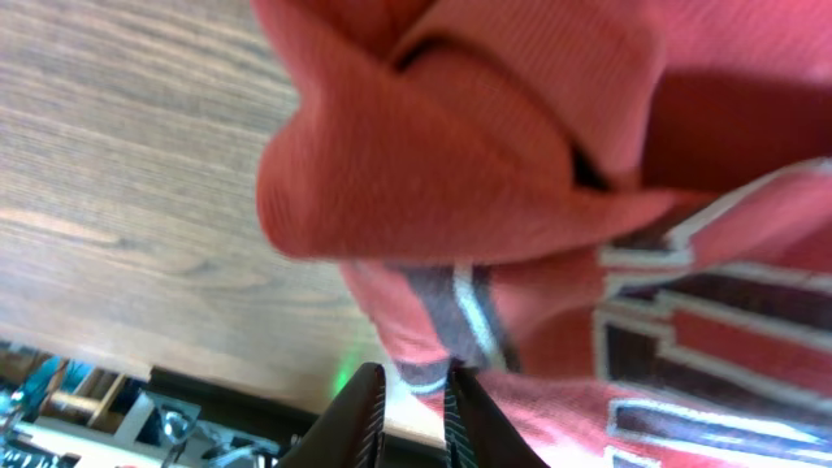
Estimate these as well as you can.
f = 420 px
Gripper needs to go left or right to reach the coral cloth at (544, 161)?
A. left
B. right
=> B
